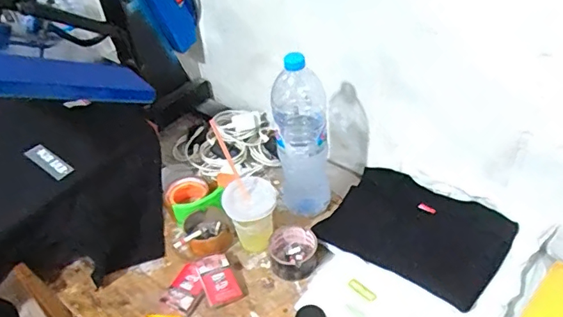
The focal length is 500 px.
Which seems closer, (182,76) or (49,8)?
(49,8)

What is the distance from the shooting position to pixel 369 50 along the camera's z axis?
853mm

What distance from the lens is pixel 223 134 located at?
103.3cm

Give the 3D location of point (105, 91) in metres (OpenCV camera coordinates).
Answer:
(-0.281, -0.108, 0.799)

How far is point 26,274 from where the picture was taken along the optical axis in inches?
60.61

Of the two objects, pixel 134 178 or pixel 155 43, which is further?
pixel 155 43

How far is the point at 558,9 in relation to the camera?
1.970 ft

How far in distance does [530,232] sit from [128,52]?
2.697 ft

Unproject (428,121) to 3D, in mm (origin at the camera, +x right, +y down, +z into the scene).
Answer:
(249, -64, 848)

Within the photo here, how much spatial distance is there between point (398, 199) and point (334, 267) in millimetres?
184

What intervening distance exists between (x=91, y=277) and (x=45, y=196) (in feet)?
0.511

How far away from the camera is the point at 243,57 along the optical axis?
107.4 cm

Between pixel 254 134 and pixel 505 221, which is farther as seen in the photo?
pixel 254 134

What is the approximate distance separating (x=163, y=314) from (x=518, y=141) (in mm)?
602

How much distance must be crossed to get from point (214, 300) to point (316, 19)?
516 millimetres

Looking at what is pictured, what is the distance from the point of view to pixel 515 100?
708mm

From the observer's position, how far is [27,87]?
27.78 inches

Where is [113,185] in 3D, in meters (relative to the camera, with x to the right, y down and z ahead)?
(-0.289, 0.047, 0.861)

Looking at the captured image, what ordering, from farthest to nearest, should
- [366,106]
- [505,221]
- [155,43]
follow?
[155,43], [366,106], [505,221]

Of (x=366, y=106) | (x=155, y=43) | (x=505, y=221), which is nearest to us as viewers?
(x=505, y=221)

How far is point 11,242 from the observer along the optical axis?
787 millimetres

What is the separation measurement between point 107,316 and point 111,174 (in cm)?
23.2

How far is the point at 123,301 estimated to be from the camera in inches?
32.16
